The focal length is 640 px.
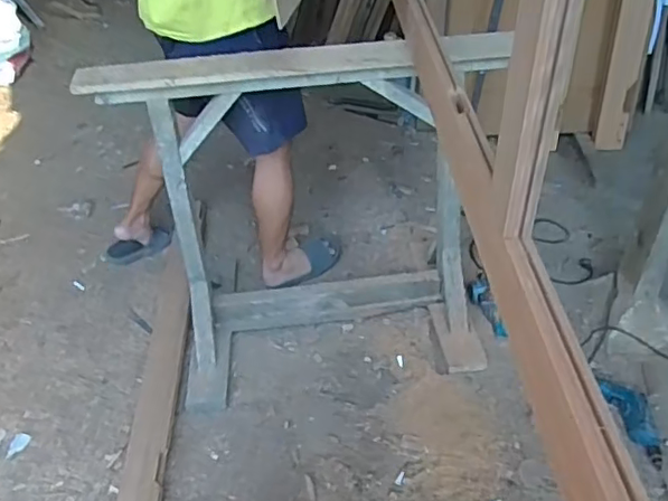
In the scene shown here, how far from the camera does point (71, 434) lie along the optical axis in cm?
174.8

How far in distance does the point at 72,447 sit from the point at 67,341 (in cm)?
40.7

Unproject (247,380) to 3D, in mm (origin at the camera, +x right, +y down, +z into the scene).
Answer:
(-250, 378, 1860)

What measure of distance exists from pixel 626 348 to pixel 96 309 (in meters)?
1.682

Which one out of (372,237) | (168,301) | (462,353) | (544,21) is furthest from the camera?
(372,237)

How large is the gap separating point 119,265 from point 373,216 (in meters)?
0.951

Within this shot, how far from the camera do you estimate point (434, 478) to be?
1590mm

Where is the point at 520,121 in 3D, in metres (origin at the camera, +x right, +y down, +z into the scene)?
(0.210, -0.145, 0.720)

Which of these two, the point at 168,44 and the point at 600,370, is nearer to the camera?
the point at 168,44

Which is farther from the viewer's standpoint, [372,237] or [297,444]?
[372,237]

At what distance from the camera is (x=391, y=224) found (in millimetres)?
2402

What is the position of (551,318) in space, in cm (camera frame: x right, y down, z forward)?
(23.7, 7.4, 70.1)

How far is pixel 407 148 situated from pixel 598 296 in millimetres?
1121

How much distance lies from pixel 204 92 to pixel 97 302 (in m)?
0.945

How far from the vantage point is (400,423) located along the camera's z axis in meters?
1.717

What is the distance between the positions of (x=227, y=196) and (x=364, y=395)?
115.7cm

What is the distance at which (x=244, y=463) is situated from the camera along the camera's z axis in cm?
166.0

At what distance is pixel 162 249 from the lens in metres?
2.271

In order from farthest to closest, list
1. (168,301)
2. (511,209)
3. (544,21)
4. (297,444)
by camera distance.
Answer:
1. (168,301)
2. (297,444)
3. (511,209)
4. (544,21)

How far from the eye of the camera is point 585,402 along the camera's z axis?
24.03 inches

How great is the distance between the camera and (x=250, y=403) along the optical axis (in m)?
1.798

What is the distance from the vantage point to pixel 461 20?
2.771 m

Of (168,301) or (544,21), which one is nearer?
(544,21)
